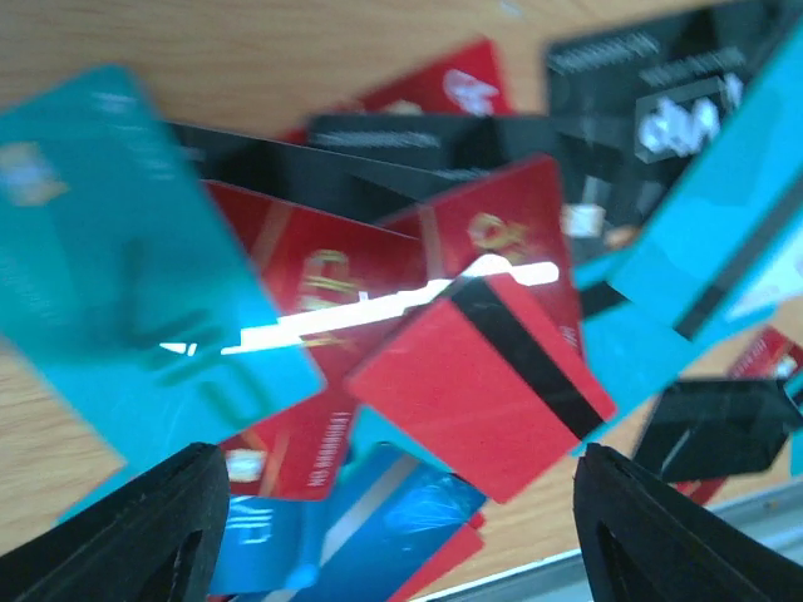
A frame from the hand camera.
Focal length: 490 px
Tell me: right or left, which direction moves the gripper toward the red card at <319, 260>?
left
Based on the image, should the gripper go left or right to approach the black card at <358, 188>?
left
